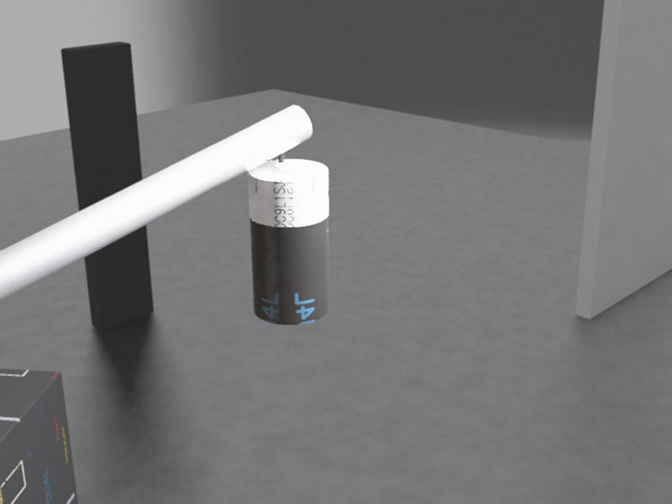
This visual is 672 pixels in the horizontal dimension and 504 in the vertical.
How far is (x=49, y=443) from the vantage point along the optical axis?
0.560 m

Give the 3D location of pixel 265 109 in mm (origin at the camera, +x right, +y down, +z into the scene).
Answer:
(-459, -931, 5944)

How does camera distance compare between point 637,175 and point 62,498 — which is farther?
point 637,175

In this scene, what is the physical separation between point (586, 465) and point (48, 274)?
2.055 meters

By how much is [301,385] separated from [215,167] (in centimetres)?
226.1

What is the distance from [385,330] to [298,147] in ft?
7.716

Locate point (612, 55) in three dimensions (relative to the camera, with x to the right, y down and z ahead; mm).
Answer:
(789, -562, 2592)

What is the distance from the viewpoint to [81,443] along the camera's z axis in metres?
2.237

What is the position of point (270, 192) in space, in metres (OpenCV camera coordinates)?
(-0.020, -0.019, 0.285)

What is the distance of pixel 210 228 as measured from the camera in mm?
3731

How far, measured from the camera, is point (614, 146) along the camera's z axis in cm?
271.3

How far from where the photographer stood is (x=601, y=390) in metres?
2.461

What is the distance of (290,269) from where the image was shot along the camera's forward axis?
0.962 ft

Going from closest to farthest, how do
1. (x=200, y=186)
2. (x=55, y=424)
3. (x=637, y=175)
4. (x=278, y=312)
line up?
(x=200, y=186)
(x=278, y=312)
(x=55, y=424)
(x=637, y=175)

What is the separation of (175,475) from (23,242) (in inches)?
76.92

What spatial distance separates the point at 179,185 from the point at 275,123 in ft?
0.130

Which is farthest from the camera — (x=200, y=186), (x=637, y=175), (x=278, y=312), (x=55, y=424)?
(x=637, y=175)

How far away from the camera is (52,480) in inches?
22.31

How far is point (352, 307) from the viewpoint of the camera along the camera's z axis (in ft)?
9.803

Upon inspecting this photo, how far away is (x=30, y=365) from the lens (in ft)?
8.594

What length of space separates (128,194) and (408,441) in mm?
2043

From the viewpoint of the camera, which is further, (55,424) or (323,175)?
(55,424)
